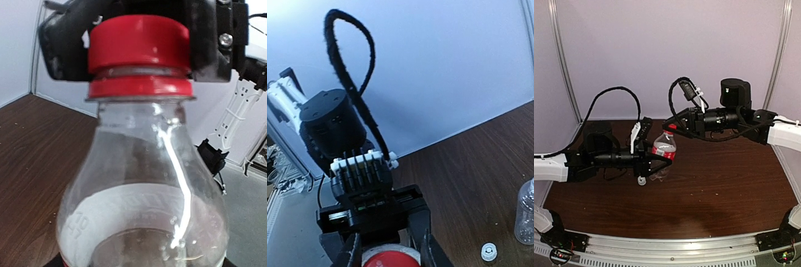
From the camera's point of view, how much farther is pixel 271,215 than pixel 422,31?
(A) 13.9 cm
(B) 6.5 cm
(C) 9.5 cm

(A)

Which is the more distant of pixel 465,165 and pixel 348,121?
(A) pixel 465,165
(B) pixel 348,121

(A)

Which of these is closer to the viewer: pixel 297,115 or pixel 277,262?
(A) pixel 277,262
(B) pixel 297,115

(B)

